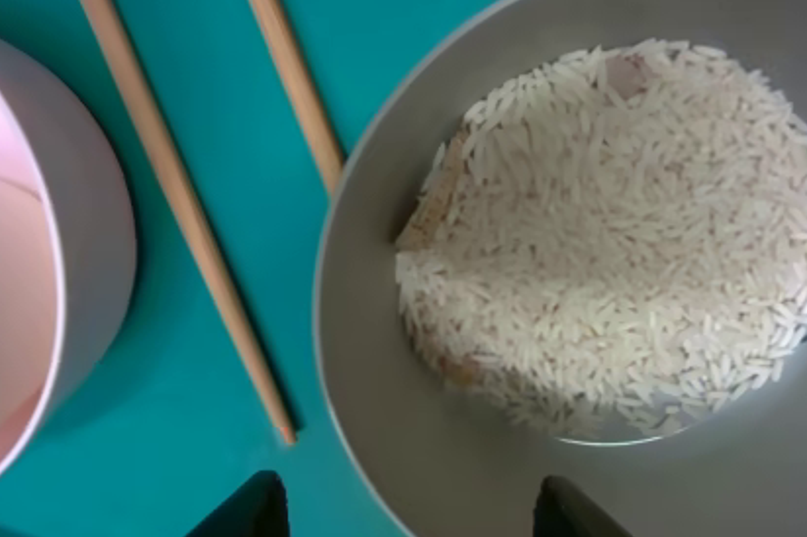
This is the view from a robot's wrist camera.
Looking at the image, how far left or right of the fingertips is the grey bowl at pixel column 790, row 500?
Something like 7.5 cm to the right.
up or down, end-effector frame, gripper line to the wooden chopstick at pixel column 210, row 269, how far
0.5 cm up in the wrist view.
Which way should I jog the tool to line it up with the wooden chopstick at pixel column 210, row 269, left or right?
The answer is left.
